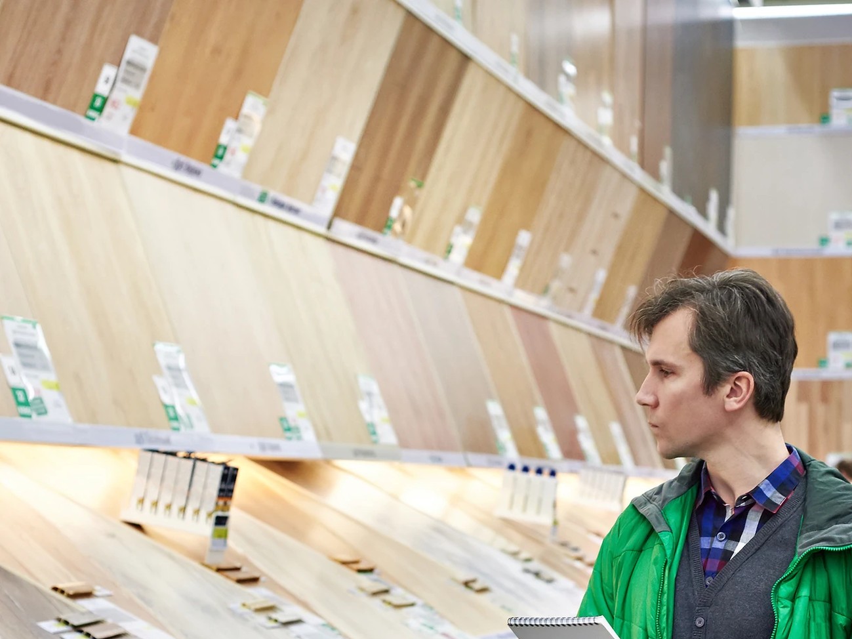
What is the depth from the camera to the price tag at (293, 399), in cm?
444.5
